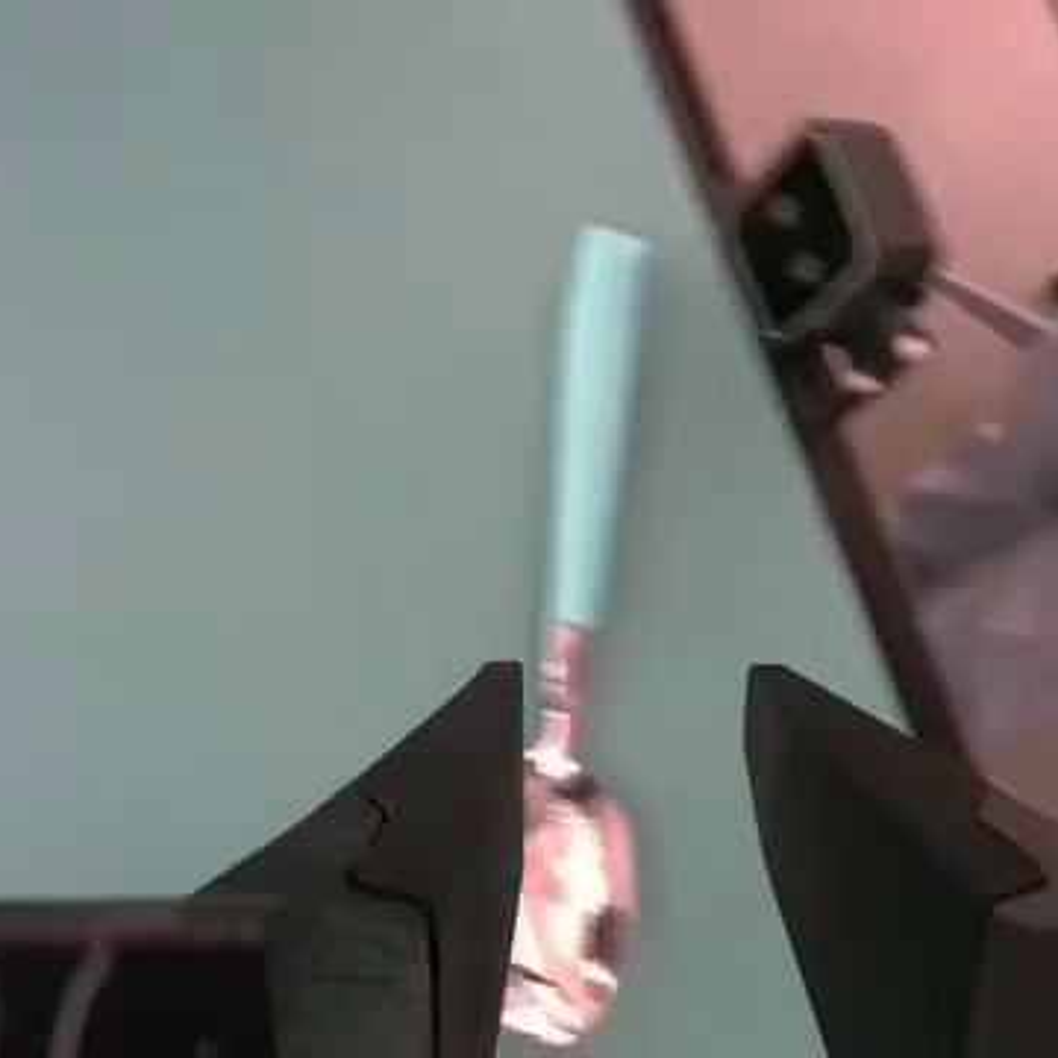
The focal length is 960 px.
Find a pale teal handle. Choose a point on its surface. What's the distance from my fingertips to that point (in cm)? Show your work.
Where the fingertips would meet: pixel (643, 704), depth: about 11.0 cm
Pale teal handle: pixel (595, 371), depth: about 24.2 cm
Ahead = object depth - fingertip depth = 24.2 - 11.0 = 13.2 cm
Right of the fingertips: about 0.0 cm
Down from the fingertips: about -6.1 cm
Total distance = sqrt(ahead^2 + right^2 + down^2) = sqrt(13.2^2 + 0.0^2 + (-6.1)^2) = 14.5 cm
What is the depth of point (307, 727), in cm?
19.9
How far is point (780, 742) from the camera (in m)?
0.091
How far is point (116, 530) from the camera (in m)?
0.198
